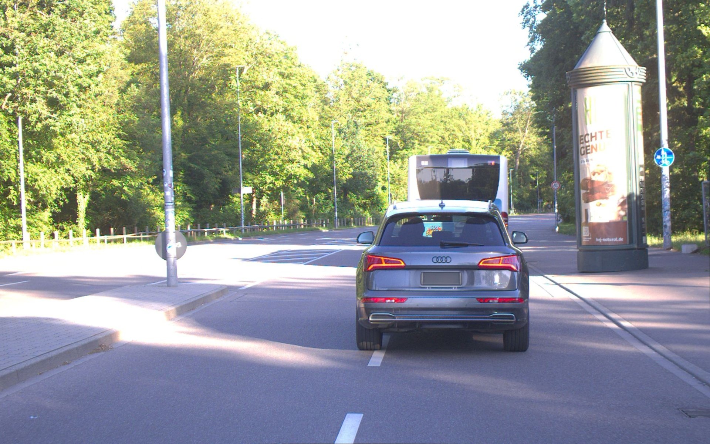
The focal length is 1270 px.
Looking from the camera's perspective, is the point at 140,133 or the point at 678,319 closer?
the point at 678,319

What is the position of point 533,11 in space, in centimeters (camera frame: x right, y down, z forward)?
(862, -977, 6048)

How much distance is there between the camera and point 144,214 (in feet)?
251

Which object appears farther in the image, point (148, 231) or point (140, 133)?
point (148, 231)

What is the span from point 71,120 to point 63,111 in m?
0.60

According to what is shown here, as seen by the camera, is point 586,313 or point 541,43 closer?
point 586,313

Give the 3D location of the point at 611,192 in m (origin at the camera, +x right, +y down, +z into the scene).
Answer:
(5.56, -0.54, 27.26)

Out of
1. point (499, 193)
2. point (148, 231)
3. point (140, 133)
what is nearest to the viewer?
point (499, 193)

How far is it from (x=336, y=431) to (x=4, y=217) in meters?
55.9

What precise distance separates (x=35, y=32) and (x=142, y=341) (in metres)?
44.1

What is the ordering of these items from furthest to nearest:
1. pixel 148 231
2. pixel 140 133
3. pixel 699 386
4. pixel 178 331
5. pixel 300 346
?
pixel 148 231 > pixel 140 133 > pixel 178 331 > pixel 300 346 > pixel 699 386

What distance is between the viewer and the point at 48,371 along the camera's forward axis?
39.2 ft

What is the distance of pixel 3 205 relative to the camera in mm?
63693

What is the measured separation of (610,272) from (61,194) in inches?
1597

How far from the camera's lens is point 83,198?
74.9m

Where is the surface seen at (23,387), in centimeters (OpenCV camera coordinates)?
(-290, 148, 1114)

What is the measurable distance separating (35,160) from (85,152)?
11.4 feet

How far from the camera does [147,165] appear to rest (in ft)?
224

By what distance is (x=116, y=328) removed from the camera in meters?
15.9

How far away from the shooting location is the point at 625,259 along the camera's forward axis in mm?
27174

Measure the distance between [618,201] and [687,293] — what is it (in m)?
6.03

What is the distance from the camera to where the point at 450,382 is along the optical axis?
38.9 feet

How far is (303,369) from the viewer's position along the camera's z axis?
12736 mm
